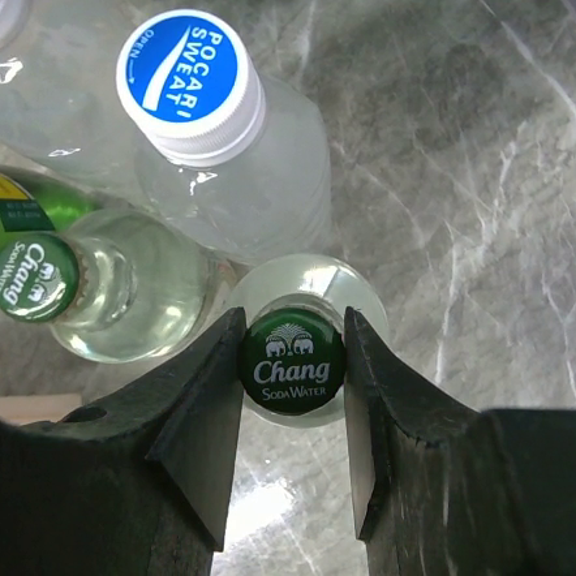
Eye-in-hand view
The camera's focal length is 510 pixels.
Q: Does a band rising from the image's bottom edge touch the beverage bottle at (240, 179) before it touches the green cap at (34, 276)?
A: no
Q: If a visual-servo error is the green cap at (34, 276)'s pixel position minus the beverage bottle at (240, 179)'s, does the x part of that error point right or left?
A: left
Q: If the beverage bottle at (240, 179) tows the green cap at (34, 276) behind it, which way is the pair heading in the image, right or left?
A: right
